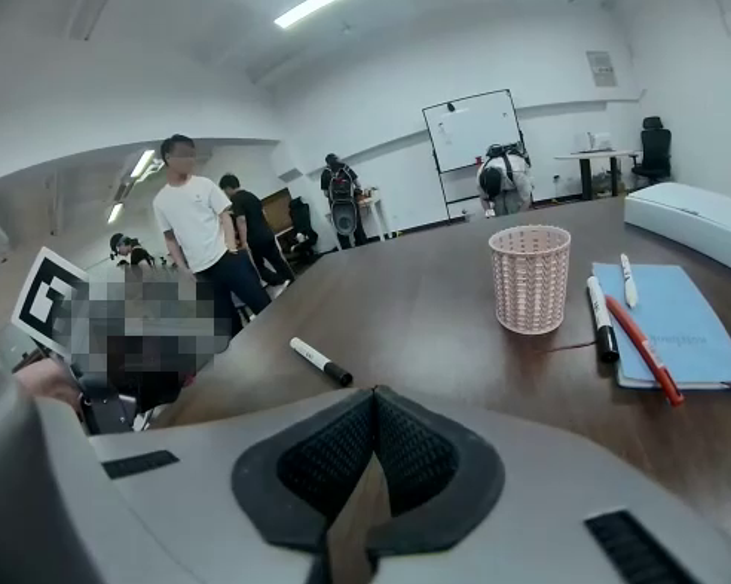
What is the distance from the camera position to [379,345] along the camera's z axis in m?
0.29

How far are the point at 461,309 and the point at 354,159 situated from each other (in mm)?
3577

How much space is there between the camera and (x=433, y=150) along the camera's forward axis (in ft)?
8.79

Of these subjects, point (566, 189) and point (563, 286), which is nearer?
point (563, 286)

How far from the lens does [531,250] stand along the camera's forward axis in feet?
0.77

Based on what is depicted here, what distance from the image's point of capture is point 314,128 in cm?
307.4

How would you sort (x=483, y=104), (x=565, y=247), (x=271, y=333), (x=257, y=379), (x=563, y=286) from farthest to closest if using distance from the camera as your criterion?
1. (x=483, y=104)
2. (x=271, y=333)
3. (x=257, y=379)
4. (x=563, y=286)
5. (x=565, y=247)

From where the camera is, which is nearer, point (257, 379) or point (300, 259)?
point (257, 379)

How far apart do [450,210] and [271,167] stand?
124.84 inches

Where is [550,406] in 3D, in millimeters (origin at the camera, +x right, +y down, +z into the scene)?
(152, 99, 144)

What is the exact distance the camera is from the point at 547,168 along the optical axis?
2.38 metres

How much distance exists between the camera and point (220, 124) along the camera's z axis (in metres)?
2.21

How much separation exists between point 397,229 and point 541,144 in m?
2.55

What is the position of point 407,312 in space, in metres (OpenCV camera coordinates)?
(0.064, 0.032, 0.338)

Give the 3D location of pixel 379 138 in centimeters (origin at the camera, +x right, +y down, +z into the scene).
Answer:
(19.1, -226.8, 290.1)

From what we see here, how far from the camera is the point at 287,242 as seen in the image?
384.1 cm

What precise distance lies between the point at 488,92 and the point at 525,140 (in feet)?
2.77

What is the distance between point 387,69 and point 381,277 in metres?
3.65

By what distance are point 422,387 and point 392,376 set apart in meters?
0.04

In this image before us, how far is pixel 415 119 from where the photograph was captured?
8.581ft

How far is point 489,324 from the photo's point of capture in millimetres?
254

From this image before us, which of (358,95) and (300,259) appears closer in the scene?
(358,95)

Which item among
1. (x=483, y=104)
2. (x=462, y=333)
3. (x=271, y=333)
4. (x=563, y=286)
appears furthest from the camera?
(x=483, y=104)
